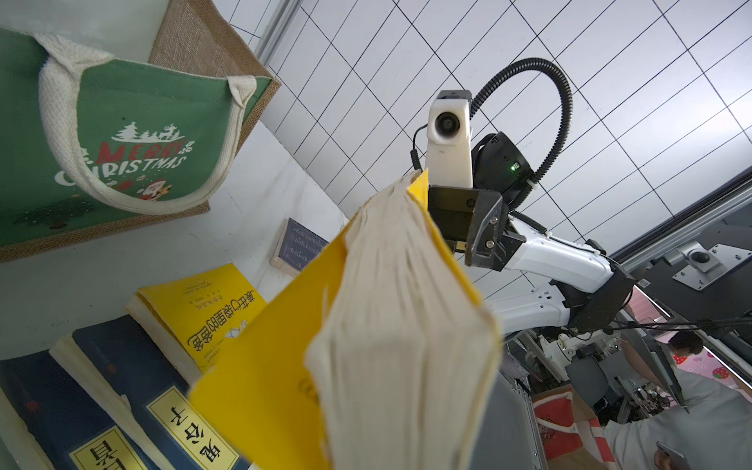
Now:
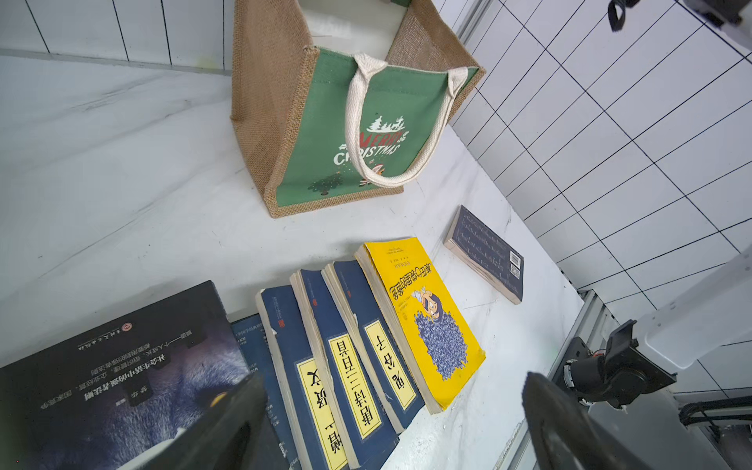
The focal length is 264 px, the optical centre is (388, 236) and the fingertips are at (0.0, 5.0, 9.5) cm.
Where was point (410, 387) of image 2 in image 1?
[231, 450]
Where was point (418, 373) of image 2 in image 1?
[243, 428]
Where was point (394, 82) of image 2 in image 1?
[140, 81]
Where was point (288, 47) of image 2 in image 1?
out of view
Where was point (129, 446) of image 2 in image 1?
out of view
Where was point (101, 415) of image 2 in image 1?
out of view
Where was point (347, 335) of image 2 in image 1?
[115, 427]
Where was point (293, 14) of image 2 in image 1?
out of view
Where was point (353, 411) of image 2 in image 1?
out of view
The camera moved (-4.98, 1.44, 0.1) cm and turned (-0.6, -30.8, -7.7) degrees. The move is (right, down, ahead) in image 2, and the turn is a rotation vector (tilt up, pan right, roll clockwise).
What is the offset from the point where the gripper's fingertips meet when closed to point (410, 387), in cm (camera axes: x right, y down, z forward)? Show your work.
Match in image 1: (231, 450)
Lens distortion: small
With the camera's turn undone = (231, 450) rotated by (0.6, 30.8, 7.7) degrees = (367, 401)
Shift in x = 367 - 410 = -43 px
Pixels from centre = 367 - 388 = -21 px
Depth = (focal length × move right - pixels from centre × move ahead) / shift = (264 × (-4.98) - (-21) × 0.1) / (-43) = (-1314.72 - (-2.1)) / (-43) = -1312.62 / (-43) = 30.5 cm
Right of the camera ≈ 2.5 cm
Down from the camera ≈ 16.3 cm
Offset = (right, down, depth) - fingertips = (2.5, 16.3, 30.5) - (0.0, 5.0, 9.5) = (2.5, 11.3, 21.0) cm
Between the fingers? no
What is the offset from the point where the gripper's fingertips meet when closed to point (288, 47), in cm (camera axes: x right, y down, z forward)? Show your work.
Match in image 1: out of view, so can't triangulate
Depth by eye ≈ 23.0 cm
Right of the camera ≈ -8.8 cm
Down from the camera ≈ -15.4 cm
Offset = (right, down, depth) - fingertips = (-8.8, -15.4, 23.0) - (0.0, 5.0, 9.5) = (-8.8, -20.4, 13.5) cm
Between the fingers? no
